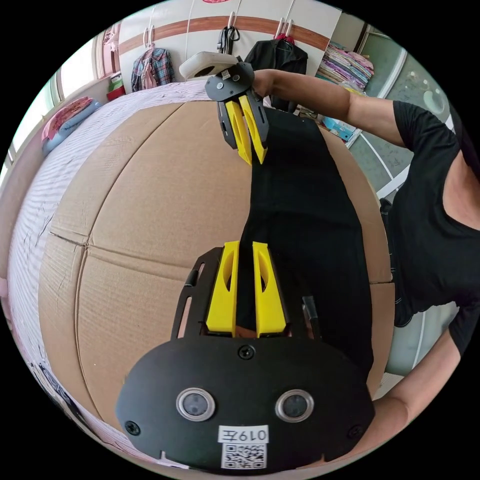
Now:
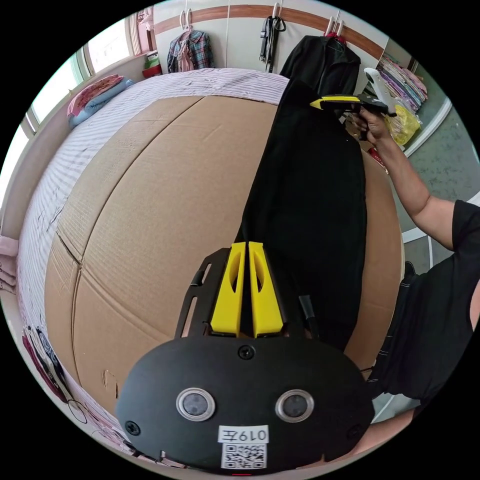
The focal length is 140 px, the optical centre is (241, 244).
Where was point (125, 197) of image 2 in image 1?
[137, 171]
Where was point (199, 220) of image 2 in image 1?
[220, 169]
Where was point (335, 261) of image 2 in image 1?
[331, 186]
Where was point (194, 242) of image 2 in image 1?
[221, 184]
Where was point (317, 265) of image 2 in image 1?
[320, 188]
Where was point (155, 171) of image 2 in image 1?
[165, 148]
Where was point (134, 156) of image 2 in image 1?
[136, 144]
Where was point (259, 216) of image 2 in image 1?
[267, 160]
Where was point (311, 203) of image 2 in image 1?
[299, 153]
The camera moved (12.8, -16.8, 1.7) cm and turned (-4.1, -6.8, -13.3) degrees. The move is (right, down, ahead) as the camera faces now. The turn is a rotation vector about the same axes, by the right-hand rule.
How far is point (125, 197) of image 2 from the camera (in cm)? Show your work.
Match in image 1: (137, 171)
Lens distortion: too large to triangulate
Estimated depth ≈ 31.5 cm
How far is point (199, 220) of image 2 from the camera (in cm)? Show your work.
Match in image 1: (220, 169)
Lens distortion: too large to triangulate
Estimated depth ≈ 30.8 cm
